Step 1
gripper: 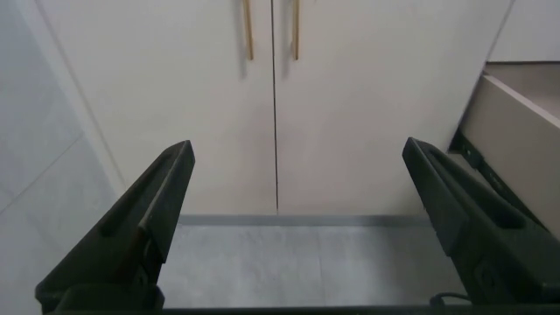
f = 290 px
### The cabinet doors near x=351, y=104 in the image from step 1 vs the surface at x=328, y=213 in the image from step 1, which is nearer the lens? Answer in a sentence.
Measured from the camera, the closer of the cabinet doors near x=351, y=104 in the image from step 1 and the surface at x=328, y=213 in the image from step 1 is the cabinet doors near x=351, y=104 in the image from step 1.

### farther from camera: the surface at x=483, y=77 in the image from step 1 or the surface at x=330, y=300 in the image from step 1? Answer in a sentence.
Between the surface at x=483, y=77 in the image from step 1 and the surface at x=330, y=300 in the image from step 1, the greater distance from the camera belongs to the surface at x=330, y=300 in the image from step 1.

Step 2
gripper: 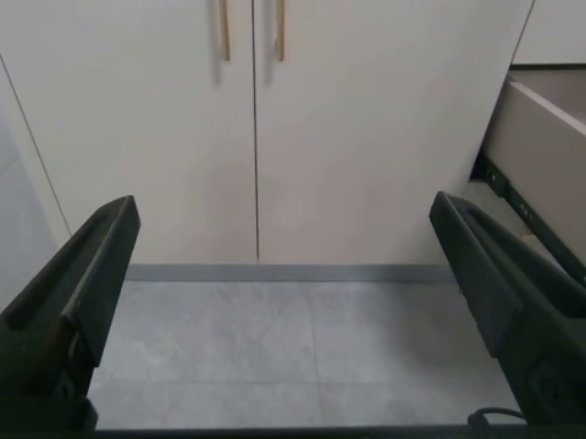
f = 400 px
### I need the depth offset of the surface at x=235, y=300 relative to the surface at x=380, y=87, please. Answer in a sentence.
The offset in depth of the surface at x=235, y=300 relative to the surface at x=380, y=87 is 30.0cm.

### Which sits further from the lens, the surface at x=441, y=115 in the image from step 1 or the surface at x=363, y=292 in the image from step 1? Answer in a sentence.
Between the surface at x=441, y=115 in the image from step 1 and the surface at x=363, y=292 in the image from step 1, the one that lies farther from the camera is the surface at x=363, y=292 in the image from step 1.

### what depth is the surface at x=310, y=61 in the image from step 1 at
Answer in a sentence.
The range from the camera to the surface at x=310, y=61 in the image from step 1 is 53.2cm.

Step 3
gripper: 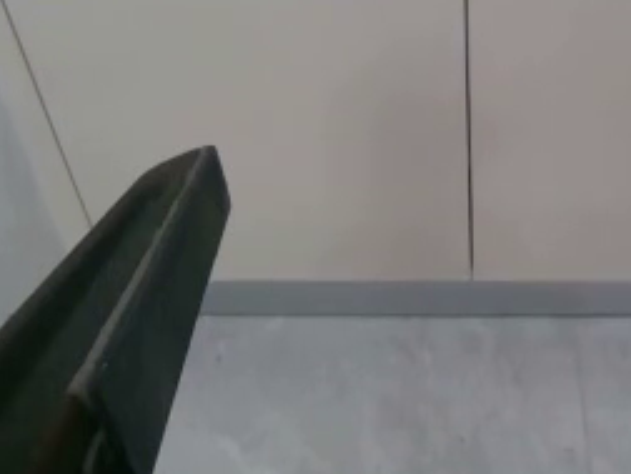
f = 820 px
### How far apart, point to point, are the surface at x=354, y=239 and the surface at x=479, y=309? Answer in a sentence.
A straight line from the surface at x=354, y=239 to the surface at x=479, y=309 would be 21.8cm long.

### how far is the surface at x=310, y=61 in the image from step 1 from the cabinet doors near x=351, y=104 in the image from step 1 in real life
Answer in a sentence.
The direct distance between the cabinet doors near x=351, y=104 in the image from step 1 and the surface at x=310, y=61 in the image from step 1 works out to 13.1cm.

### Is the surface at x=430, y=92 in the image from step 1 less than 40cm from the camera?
No

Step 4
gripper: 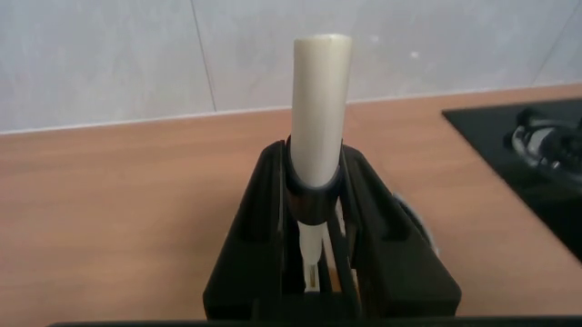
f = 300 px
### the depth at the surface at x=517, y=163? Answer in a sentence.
The surface at x=517, y=163 lies at roughly 54.7cm from the camera.

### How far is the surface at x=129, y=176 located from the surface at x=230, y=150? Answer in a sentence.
Between the surface at x=129, y=176 and the surface at x=230, y=150, the distance is 18.3cm.

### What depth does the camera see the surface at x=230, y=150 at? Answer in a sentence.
The surface at x=230, y=150 sits 56.7cm from the camera.

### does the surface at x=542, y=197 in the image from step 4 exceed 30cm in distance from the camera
Yes

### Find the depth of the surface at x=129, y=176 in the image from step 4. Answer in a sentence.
Looking through the camera, the surface at x=129, y=176 in the image from step 4 is about 51.4cm away.

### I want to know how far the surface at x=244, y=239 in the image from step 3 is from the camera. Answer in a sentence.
The z-distance from the camera to the surface at x=244, y=239 in the image from step 3 is 91.5cm.

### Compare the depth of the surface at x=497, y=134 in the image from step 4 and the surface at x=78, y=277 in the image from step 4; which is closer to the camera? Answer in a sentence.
Of the surface at x=497, y=134 in the image from step 4 and the surface at x=78, y=277 in the image from step 4, the camera is closer to the surface at x=78, y=277 in the image from step 4.

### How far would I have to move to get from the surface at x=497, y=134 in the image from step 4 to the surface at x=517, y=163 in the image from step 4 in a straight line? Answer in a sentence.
As the crow flies, the surface at x=497, y=134 in the image from step 4 to the surface at x=517, y=163 in the image from step 4 is 9.2cm.

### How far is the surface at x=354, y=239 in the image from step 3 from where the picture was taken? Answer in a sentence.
The z-distance from the camera to the surface at x=354, y=239 in the image from step 3 is 89.3cm.

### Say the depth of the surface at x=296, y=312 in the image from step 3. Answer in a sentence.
The surface at x=296, y=312 in the image from step 3 sits 105.0cm from the camera.

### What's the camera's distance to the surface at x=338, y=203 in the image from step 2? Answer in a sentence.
The distance from the camera to the surface at x=338, y=203 in the image from step 2 comes out to 81.7cm.

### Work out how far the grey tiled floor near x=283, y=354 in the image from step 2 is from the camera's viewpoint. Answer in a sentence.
The grey tiled floor near x=283, y=354 in the image from step 2 sits 85.8cm from the camera.

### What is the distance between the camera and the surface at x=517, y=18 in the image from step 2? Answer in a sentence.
The camera is separated from the surface at x=517, y=18 in the image from step 2 by 61.8cm.

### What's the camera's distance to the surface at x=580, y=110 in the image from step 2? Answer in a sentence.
The surface at x=580, y=110 in the image from step 2 is at a depth of 73.0cm.

